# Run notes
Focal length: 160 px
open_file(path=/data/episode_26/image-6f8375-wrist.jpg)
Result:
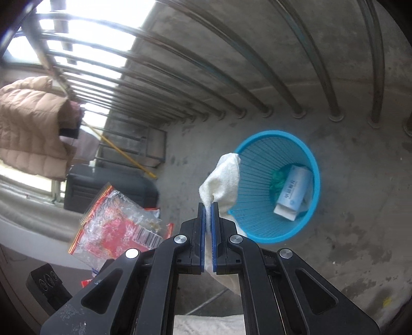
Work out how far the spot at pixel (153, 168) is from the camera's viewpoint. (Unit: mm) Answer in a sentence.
That's 1387 millimeters.

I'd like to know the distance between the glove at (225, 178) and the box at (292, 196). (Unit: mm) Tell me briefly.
342 millimeters or so.

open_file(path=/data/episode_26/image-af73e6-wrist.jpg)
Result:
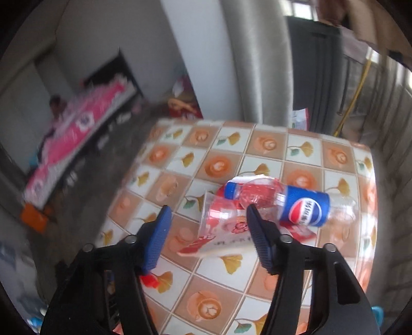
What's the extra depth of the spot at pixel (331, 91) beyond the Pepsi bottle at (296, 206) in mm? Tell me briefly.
By about 334 millimeters.

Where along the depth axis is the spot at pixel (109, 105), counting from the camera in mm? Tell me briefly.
Roughly 1492 millimeters from the viewpoint.

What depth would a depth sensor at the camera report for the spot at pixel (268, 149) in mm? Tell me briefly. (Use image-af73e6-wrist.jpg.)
Roughly 364 millimeters.

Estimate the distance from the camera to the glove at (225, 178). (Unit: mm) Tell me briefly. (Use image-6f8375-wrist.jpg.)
About 114 millimeters.

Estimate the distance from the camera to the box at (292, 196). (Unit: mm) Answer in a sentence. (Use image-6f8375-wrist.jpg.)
The camera is 378 millimeters from the box at (292, 196).

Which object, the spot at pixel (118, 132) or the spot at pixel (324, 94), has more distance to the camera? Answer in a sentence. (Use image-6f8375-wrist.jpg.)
The spot at pixel (118, 132) is more distant.

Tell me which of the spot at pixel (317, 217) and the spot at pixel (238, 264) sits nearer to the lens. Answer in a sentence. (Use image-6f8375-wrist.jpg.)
The spot at pixel (238, 264) sits closer.

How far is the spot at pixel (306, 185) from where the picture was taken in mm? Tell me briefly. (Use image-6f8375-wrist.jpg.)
376 millimeters, roughly.

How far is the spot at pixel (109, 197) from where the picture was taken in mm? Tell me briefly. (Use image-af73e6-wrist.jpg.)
1075 millimeters from the camera.

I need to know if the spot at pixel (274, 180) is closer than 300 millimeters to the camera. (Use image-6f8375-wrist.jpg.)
no

